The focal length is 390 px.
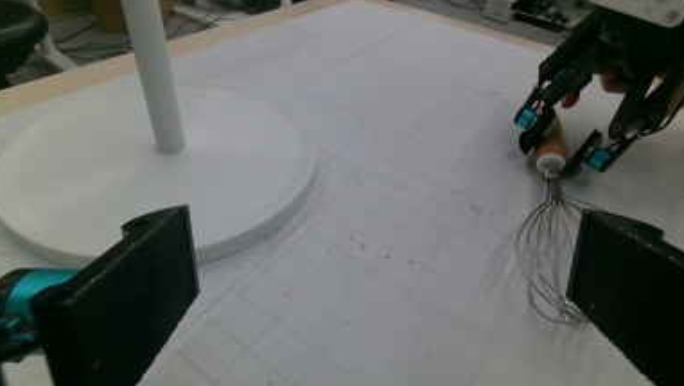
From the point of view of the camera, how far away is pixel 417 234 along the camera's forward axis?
0.820 feet

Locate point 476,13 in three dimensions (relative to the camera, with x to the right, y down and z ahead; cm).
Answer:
(103.4, -137.7, 300.1)

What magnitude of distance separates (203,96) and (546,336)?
12.21 inches

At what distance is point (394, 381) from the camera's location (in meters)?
0.176

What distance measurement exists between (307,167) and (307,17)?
0.371 meters

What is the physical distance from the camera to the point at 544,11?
290.9 cm

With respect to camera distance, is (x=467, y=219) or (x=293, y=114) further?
(x=293, y=114)

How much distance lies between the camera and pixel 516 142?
0.351 meters

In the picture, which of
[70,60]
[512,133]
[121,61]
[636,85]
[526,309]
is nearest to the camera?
[526,309]

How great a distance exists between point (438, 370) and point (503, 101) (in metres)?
0.319

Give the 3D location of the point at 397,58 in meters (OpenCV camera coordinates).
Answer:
(0.067, -0.163, 0.474)

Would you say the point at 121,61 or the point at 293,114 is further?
the point at 121,61

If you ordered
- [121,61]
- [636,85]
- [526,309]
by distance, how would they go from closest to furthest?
[526,309], [636,85], [121,61]

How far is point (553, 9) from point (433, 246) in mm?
3364

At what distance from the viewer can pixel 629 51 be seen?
0.278 metres

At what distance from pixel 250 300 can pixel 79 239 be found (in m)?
0.098

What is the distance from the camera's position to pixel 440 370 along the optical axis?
0.598 ft

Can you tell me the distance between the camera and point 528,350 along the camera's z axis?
0.638 feet

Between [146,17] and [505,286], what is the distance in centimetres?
25.5

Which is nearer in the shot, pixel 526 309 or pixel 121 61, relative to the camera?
pixel 526 309

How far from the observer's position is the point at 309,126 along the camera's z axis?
336 mm

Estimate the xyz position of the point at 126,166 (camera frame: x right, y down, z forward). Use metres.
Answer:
(-0.142, -0.018, 0.258)

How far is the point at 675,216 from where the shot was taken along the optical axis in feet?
0.957
